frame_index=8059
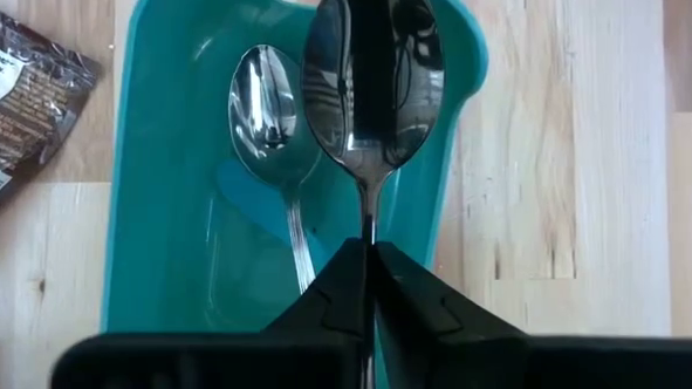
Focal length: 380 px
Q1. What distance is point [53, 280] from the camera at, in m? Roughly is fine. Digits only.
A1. 0.17

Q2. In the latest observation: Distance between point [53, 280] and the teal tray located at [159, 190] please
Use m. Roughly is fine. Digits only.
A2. 0.09

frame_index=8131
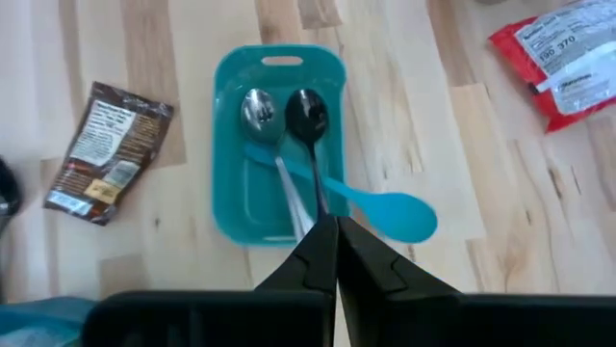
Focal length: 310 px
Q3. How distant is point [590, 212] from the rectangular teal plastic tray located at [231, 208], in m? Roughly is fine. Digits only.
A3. 0.33

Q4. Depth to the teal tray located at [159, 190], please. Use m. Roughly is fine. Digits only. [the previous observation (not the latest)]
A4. 0.13

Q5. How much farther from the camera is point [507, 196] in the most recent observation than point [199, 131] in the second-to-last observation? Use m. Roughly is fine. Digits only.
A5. 0.14

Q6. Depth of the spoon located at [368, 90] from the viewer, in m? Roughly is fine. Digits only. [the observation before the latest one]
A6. 0.10

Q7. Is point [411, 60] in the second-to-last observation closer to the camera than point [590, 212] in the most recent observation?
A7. yes

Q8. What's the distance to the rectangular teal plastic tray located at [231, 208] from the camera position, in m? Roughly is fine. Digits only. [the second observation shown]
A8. 0.26

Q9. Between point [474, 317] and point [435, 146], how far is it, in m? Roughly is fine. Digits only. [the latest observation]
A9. 0.29

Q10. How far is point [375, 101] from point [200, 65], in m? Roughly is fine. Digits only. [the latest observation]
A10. 0.18

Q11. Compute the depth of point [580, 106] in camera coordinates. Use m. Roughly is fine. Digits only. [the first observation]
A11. 0.18

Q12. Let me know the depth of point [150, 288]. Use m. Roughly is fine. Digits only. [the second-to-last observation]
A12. 0.13

